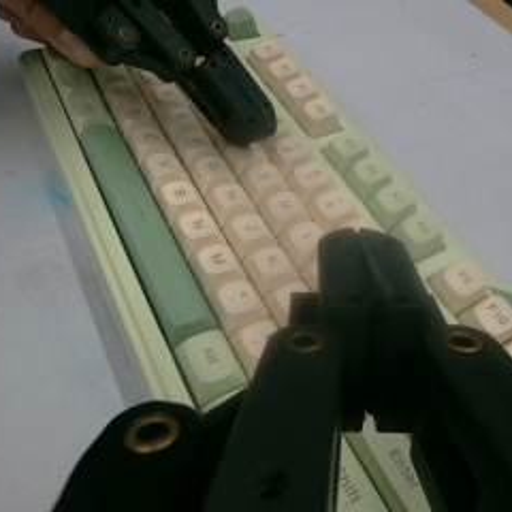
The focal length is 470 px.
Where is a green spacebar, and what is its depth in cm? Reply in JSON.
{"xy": [186, 318], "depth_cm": 16.3}
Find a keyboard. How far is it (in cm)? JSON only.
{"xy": [208, 214], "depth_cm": 19.4}
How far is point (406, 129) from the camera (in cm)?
31.0
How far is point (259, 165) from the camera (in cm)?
21.3
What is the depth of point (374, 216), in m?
0.209
